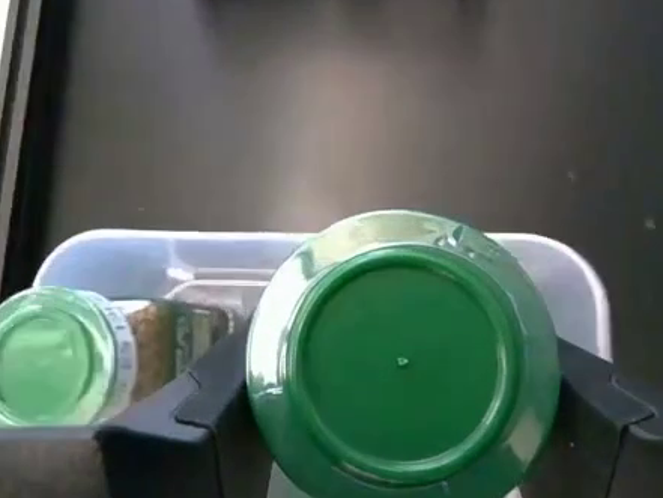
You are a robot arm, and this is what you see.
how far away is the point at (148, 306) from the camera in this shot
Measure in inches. 6.8 in.
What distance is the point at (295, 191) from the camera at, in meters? Approximately 0.267 m.
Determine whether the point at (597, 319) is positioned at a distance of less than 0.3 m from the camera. yes
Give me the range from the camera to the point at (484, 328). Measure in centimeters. Close to 6.9 cm.
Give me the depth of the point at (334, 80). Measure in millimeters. Maybe 277 mm.
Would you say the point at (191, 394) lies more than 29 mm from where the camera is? yes
